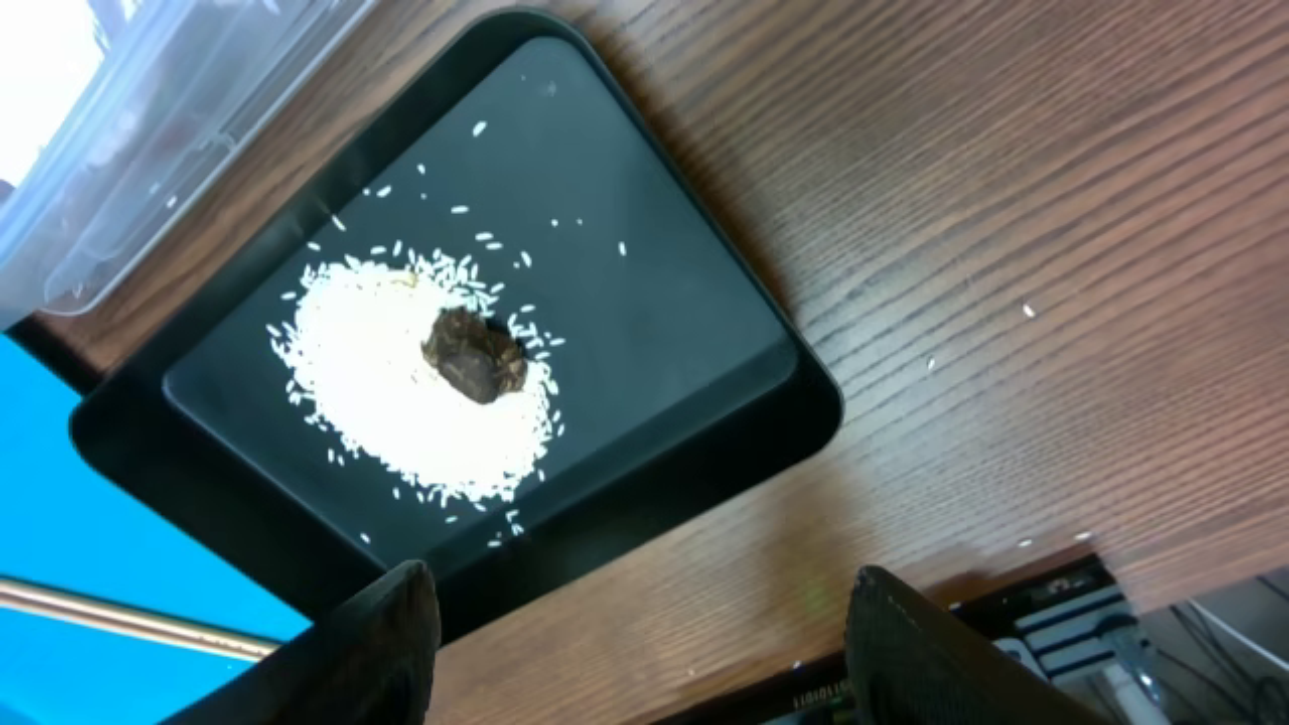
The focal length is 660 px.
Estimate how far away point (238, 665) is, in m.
0.401
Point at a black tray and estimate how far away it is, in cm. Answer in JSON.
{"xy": [699, 399], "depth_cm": 28.8}
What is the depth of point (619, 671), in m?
0.390
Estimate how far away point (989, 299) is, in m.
0.258
